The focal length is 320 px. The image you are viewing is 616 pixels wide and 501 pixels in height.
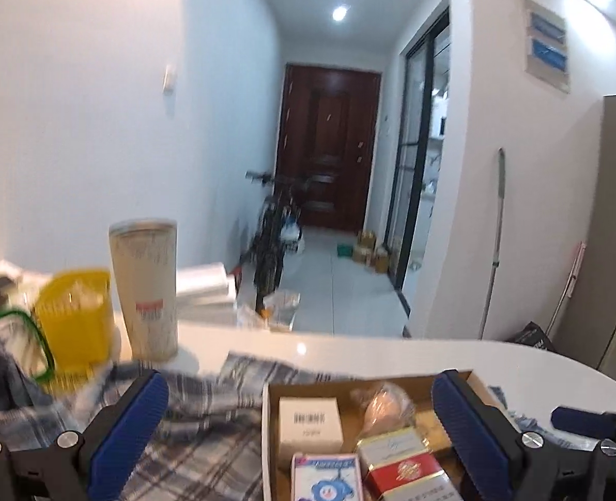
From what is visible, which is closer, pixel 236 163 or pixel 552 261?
pixel 552 261

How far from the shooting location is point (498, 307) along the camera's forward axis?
57.96 inches

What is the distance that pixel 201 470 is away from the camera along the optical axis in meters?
0.216

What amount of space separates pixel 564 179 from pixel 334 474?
1.825 m

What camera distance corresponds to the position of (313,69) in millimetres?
3657

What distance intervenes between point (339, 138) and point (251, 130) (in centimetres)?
168.9

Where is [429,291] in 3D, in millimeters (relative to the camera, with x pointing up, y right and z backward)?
(-207, 642, -1586)

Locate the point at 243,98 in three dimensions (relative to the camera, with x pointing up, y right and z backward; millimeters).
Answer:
(1144, -469, -2150)

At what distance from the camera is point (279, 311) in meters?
1.593

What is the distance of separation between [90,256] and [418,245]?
95.02 inches

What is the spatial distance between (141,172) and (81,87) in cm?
44.5

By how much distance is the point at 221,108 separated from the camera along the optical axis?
1747 millimetres

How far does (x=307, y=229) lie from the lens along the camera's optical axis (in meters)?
4.244

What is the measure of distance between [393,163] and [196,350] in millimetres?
3095

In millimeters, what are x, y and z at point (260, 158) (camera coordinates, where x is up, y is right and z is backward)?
(935, -474, -3117)

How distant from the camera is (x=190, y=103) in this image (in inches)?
51.34

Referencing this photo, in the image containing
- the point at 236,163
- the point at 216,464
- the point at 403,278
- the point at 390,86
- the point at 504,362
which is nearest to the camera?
the point at 216,464

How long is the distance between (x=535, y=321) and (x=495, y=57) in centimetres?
145.7

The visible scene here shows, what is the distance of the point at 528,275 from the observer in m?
1.420

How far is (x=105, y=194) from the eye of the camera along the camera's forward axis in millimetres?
812

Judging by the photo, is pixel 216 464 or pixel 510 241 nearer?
pixel 216 464

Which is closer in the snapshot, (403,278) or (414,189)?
(414,189)

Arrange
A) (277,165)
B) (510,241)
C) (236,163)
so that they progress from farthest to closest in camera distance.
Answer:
(277,165), (236,163), (510,241)
